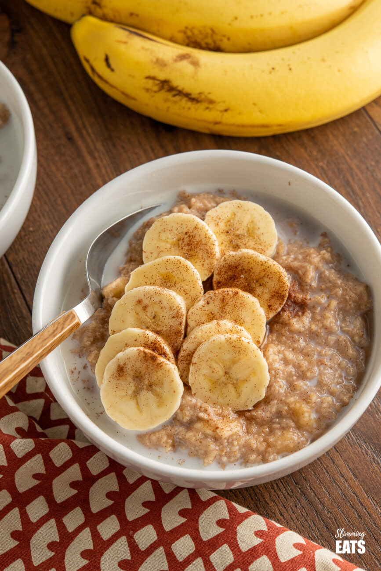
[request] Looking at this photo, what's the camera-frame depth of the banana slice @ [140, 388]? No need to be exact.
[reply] Depth: 34 cm.
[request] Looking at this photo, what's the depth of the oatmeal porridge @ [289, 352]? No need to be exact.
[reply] Depth: 36 cm.
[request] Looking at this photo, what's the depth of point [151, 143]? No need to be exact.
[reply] Depth: 45 cm.
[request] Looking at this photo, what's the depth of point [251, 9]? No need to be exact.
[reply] Depth: 42 cm.
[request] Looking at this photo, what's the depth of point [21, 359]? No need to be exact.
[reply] Depth: 32 cm.
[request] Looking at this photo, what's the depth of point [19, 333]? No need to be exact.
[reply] Depth: 40 cm.
